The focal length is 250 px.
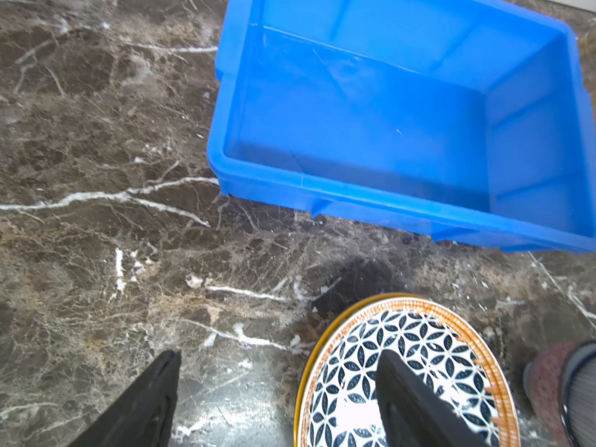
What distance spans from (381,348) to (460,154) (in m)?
0.26

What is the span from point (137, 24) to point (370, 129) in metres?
0.31

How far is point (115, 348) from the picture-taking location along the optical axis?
0.714ft

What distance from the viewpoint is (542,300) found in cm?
35.1

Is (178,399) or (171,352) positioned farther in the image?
(178,399)

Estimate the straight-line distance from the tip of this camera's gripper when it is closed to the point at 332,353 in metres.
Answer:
0.14

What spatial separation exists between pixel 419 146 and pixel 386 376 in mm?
315

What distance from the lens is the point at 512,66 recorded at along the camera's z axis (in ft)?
1.14

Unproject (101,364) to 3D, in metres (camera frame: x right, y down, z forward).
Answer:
(-0.179, 0.120, 0.213)

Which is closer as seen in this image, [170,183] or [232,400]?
[232,400]

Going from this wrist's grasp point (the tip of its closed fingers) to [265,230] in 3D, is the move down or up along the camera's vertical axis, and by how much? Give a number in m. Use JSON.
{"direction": "up", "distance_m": 0.044}

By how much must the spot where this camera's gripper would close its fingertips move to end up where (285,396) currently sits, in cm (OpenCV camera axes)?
(-0.4, 10.9, 15.5)

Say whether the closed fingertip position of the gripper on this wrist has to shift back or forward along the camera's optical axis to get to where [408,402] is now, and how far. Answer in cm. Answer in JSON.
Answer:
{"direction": "back", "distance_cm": 1.8}

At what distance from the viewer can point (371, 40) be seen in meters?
0.33

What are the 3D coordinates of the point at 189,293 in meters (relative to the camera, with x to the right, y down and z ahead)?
(-0.109, 0.066, 0.243)

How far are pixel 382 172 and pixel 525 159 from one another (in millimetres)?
157

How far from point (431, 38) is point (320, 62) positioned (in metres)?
0.13

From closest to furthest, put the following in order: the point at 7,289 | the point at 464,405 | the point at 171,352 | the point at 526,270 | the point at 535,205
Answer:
1. the point at 171,352
2. the point at 7,289
3. the point at 464,405
4. the point at 535,205
5. the point at 526,270

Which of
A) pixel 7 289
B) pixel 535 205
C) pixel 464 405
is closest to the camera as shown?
pixel 7 289

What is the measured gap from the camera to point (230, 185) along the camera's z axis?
22.3 centimetres

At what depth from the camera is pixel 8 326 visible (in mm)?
199

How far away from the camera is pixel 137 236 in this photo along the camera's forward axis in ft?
0.79

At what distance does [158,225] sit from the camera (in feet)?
0.81

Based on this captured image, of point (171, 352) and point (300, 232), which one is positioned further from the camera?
point (300, 232)

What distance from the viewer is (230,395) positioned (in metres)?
0.24

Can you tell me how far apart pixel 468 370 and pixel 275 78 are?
36.1 centimetres

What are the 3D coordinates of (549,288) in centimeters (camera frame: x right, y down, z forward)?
(32.5, 7.9, 35.8)
